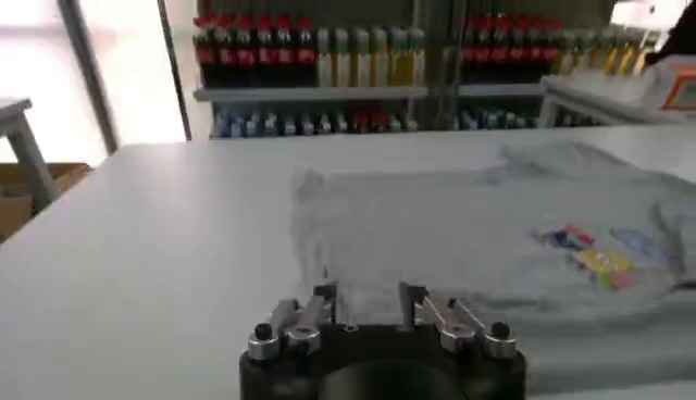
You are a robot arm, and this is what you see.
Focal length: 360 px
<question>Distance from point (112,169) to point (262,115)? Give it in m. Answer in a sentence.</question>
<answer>The distance of point (262,115) from point (112,169) is about 1.030 m.</answer>
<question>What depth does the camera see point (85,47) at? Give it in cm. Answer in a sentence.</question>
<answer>The camera is separated from point (85,47) by 174.9 cm.</answer>
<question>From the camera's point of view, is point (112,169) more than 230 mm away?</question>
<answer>yes</answer>
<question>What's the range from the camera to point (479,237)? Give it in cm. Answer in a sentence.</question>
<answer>The z-distance from the camera to point (479,237) is 40.2 cm.</answer>
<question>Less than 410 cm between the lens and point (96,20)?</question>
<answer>yes</answer>
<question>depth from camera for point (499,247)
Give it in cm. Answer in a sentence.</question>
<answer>The z-distance from the camera to point (499,247) is 38.5 cm.</answer>
